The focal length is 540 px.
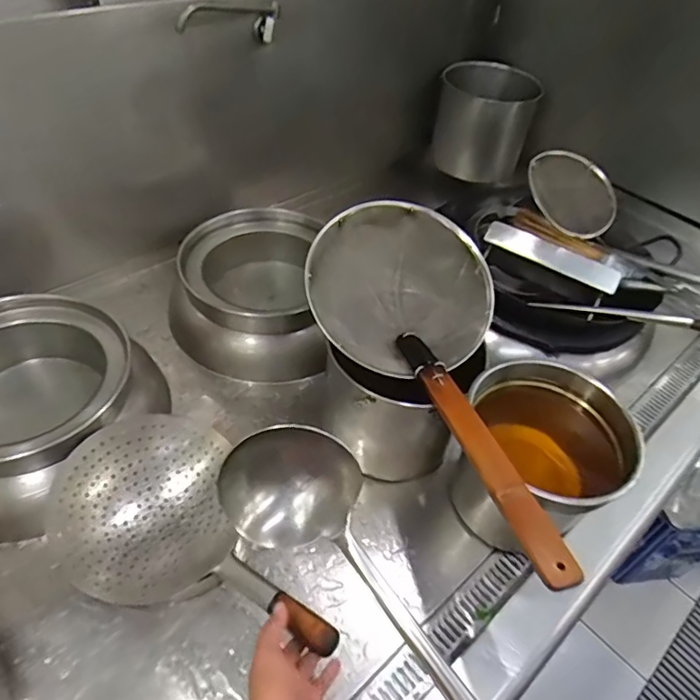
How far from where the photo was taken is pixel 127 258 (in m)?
1.263

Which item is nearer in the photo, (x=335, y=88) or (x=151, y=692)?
(x=151, y=692)

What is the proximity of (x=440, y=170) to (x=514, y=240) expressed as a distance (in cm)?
66.4

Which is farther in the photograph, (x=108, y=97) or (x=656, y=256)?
(x=656, y=256)

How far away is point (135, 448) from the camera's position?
804mm

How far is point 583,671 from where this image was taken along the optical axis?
1.476m

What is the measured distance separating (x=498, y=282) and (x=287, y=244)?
452 mm

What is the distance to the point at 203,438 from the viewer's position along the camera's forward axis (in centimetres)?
81.7

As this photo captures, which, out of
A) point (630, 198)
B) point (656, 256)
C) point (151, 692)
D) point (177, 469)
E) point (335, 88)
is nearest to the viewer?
point (151, 692)

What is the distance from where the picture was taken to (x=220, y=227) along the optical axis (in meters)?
1.062

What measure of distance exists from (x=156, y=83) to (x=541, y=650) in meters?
1.152

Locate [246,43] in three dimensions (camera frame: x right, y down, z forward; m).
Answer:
(-0.201, -0.593, 1.036)

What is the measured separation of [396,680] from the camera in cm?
69.3

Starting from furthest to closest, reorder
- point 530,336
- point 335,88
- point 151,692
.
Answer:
point 335,88, point 530,336, point 151,692

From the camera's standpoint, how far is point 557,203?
4.175 ft

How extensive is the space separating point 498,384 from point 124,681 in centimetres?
62.2

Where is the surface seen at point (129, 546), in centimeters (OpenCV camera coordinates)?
(-30.8, 27.4, 74.9)

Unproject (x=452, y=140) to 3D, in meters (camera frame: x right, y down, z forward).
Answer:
(0.299, -0.608, 1.560)

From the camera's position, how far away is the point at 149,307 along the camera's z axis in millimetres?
1126

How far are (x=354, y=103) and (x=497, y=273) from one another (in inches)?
35.37

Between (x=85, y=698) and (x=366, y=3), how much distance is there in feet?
5.564

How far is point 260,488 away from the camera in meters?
0.537

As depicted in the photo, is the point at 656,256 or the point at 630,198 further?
the point at 630,198
